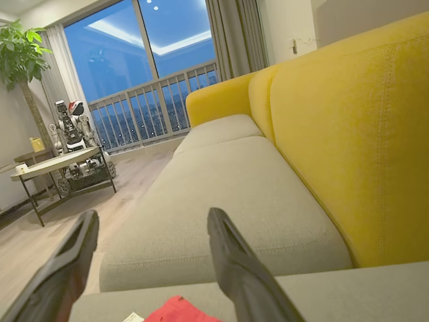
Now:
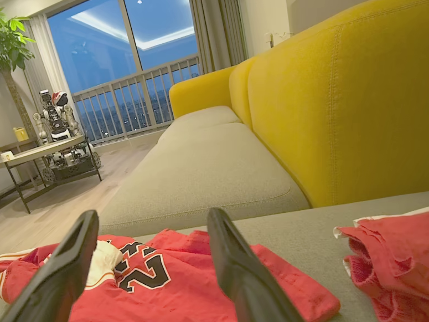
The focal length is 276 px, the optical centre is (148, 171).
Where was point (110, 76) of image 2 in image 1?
[126, 83]
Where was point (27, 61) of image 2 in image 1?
[44, 72]
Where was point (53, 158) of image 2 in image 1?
[69, 168]
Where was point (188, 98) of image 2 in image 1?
[205, 107]
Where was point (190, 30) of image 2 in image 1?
[207, 35]
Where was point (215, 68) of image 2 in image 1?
[233, 74]
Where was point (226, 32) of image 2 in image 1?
[245, 37]
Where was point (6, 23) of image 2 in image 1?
[23, 35]
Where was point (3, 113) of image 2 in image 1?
[19, 124]
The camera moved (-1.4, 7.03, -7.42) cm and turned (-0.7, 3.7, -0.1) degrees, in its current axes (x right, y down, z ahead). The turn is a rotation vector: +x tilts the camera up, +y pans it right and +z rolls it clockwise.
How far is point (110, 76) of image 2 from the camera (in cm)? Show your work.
Match in image 1: (126, 83)
Lens distortion: small
With the camera's turn undone = (126, 83) rotated by (0.7, -3.7, 0.1) degrees = (108, 79)
Disparity in y = 79 - 76 = 3 px, too small to triangulate
Depth ≈ 354.8 cm
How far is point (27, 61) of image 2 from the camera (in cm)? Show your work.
Match in image 1: (44, 72)
Lens distortion: small
With the camera's turn undone = (44, 72) rotated by (0.7, -3.7, 0.1) degrees = (23, 65)
Disparity in x = 23 - 27 = -4 px, too small to triangulate
Depth ≈ 346.2 cm
